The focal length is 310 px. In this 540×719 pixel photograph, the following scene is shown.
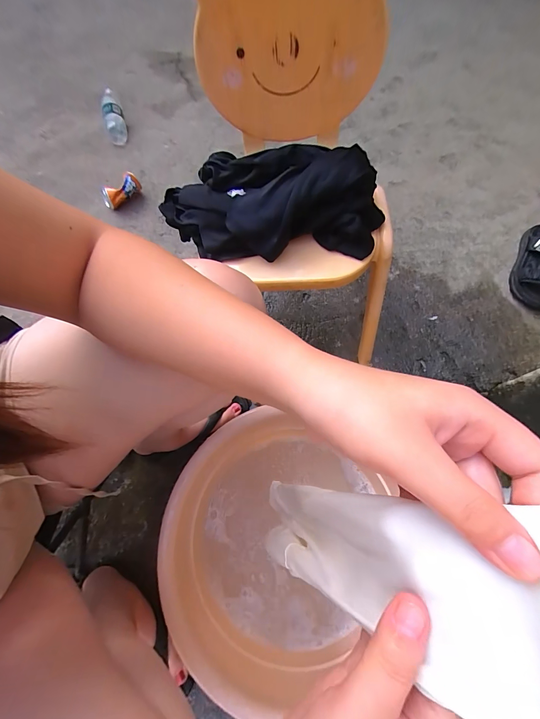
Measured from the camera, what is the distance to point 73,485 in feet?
1.20

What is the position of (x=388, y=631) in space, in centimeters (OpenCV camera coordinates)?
(5.4, 12.4, 14.0)

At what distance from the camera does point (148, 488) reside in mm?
634

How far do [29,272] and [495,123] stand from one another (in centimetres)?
128.5

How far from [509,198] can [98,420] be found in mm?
1015

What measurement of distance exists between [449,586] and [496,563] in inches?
1.02

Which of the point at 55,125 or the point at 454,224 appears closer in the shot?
the point at 454,224

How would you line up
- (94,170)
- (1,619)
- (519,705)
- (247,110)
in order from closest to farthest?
(519,705) < (1,619) < (247,110) < (94,170)

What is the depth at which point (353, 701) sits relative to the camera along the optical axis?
0.434 ft

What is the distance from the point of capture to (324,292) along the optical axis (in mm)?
792

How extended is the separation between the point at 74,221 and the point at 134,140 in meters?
0.93

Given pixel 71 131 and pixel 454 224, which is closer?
pixel 454 224

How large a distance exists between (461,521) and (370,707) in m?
0.09

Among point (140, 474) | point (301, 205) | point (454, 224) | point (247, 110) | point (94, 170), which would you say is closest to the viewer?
point (301, 205)

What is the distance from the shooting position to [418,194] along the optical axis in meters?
0.84

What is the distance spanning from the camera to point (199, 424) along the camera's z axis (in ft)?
2.01

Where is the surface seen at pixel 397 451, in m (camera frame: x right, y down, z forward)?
(0.054, 0.039, 0.131)

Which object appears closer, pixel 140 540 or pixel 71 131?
pixel 140 540

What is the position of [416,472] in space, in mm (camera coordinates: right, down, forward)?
(60, 46, 126)

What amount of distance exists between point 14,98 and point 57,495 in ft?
4.01

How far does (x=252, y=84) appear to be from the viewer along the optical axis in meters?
0.47

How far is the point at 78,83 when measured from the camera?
3.128 ft

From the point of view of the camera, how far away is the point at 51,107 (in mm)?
966
